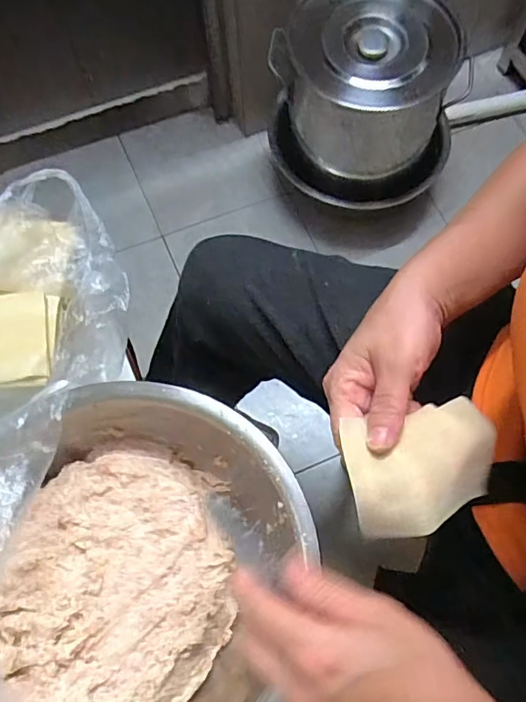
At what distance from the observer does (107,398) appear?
375 millimetres

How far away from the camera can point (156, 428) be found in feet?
1.362

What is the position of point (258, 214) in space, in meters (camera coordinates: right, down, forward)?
(-0.006, -0.313, 1.293)

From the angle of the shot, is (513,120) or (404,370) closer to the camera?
(404,370)

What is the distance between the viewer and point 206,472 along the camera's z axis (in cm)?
41.8

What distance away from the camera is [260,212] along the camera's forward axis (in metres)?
1.293

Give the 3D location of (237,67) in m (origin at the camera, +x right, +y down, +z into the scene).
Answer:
(-0.057, -0.687, 1.399)

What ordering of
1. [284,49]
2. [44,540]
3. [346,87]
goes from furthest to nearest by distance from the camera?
[284,49] > [346,87] > [44,540]

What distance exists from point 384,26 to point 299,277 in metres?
0.727

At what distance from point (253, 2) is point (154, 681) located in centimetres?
127.3

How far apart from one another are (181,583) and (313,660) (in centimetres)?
15.9

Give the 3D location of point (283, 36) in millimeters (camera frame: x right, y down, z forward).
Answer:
(44, -577, 1060)

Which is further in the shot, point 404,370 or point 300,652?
point 404,370

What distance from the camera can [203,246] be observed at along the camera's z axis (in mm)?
560

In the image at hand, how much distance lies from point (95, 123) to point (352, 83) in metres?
0.730

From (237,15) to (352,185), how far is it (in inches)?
17.69

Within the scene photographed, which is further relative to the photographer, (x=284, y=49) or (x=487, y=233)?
(x=284, y=49)

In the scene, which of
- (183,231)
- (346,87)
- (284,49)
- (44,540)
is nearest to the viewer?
(44,540)

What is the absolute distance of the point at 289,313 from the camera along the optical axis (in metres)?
0.522

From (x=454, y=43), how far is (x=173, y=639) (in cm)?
104.7

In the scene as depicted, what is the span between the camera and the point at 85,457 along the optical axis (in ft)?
1.360

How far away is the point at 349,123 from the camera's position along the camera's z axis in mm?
1020

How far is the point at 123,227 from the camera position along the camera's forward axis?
123.7 centimetres
